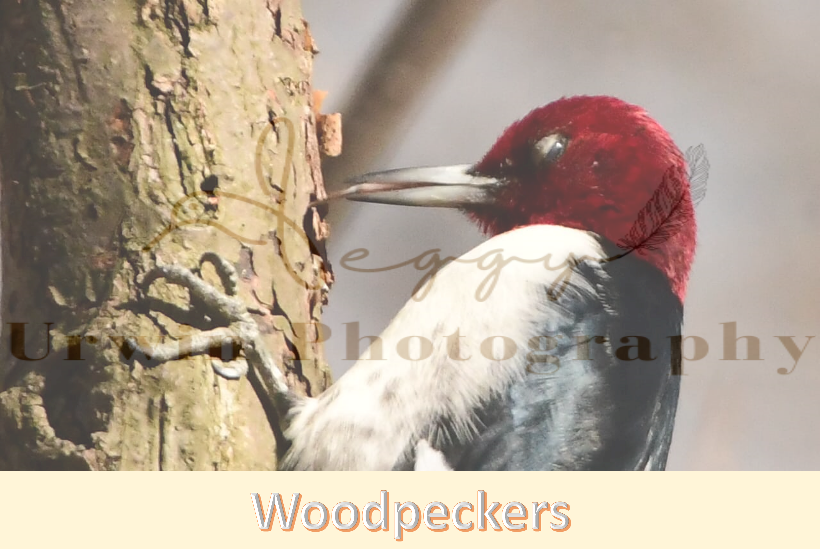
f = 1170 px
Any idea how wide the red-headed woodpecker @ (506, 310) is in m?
0.057 m

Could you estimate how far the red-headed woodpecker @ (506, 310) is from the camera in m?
0.197 m

